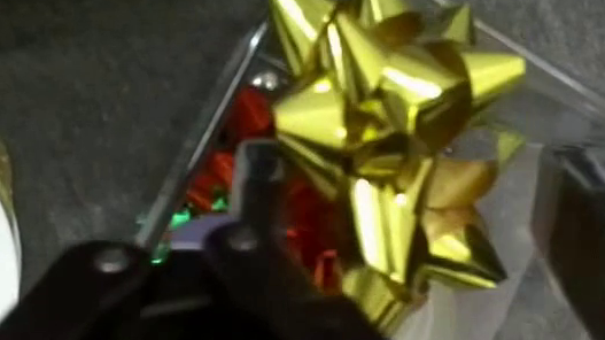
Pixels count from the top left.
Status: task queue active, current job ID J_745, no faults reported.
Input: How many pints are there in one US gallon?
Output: 8 pints
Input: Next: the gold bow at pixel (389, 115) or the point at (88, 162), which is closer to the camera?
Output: The gold bow at pixel (389, 115)
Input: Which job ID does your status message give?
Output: The current job ID is J_745.
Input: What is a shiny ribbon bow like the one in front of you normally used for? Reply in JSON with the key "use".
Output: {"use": "decorating gifts"}
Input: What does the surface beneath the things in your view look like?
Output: Dark grey, slightly mottled surface
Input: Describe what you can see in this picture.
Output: A shiny gold bow is held up close to the camera above a clear plastic container with shiny red and green items in it, on a dark grey surface, with dark gripper parts in the foreground.
